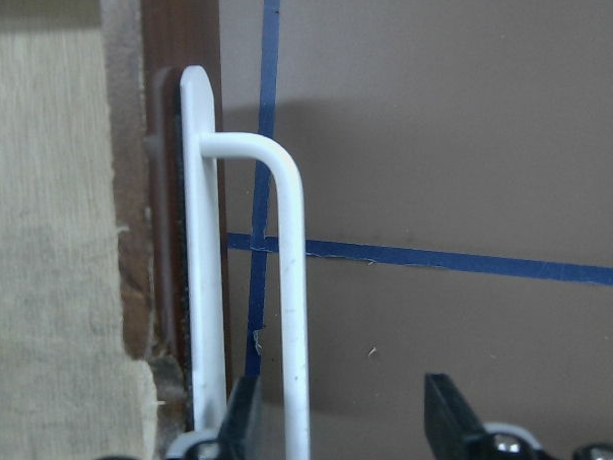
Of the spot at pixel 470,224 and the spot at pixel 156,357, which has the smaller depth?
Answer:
The spot at pixel 156,357.
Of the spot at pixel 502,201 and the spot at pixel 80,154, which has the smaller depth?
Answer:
The spot at pixel 80,154.
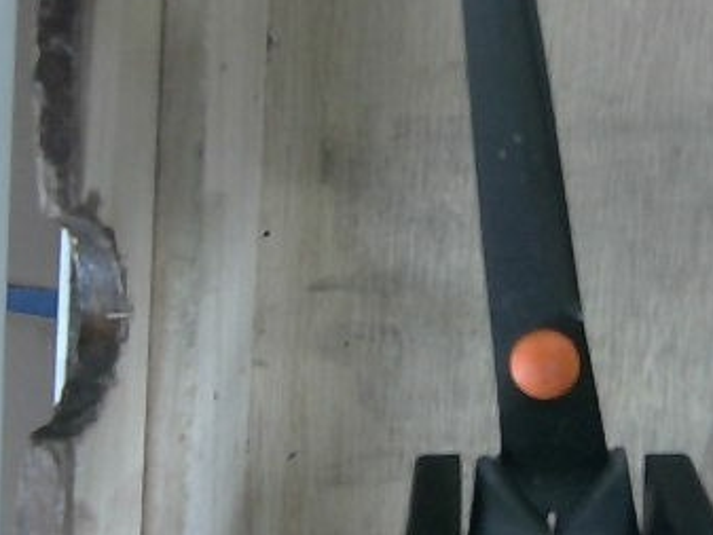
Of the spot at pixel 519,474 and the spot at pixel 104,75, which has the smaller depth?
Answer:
The spot at pixel 519,474.
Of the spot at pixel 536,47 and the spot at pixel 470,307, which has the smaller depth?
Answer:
The spot at pixel 536,47.
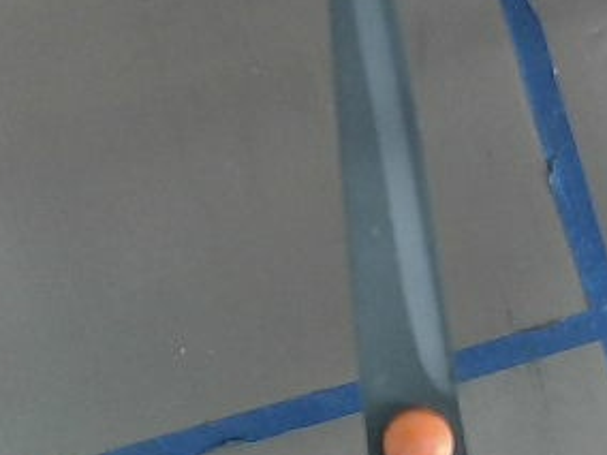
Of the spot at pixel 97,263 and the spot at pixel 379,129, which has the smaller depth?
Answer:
The spot at pixel 379,129.
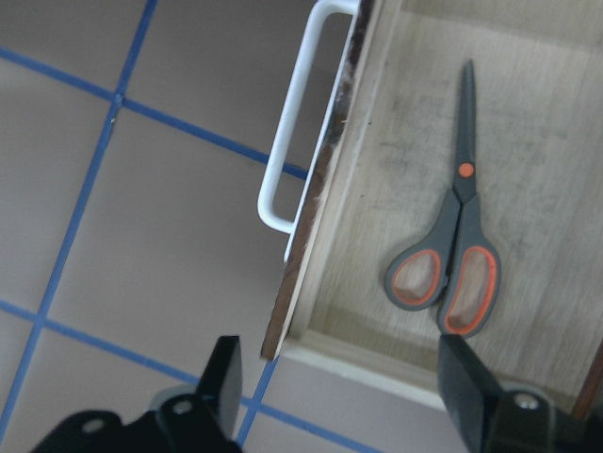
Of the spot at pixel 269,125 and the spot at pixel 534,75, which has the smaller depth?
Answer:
The spot at pixel 534,75.
